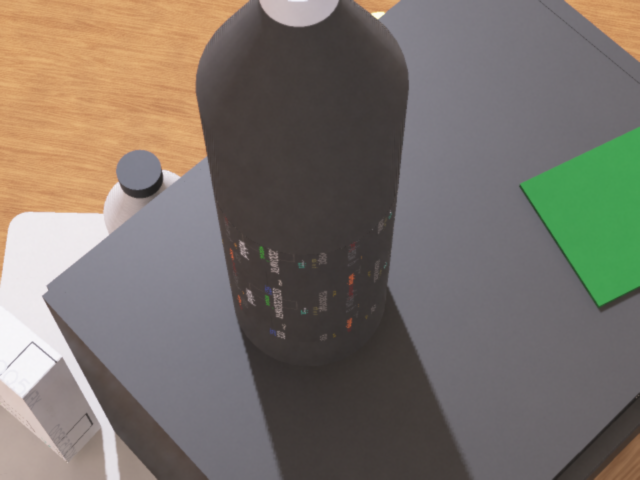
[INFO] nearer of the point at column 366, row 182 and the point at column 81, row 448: point at column 366, row 182
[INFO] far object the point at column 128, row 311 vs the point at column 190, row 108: point at column 190, row 108
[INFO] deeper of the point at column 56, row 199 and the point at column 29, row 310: point at column 56, row 199
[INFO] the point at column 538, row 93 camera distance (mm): 801
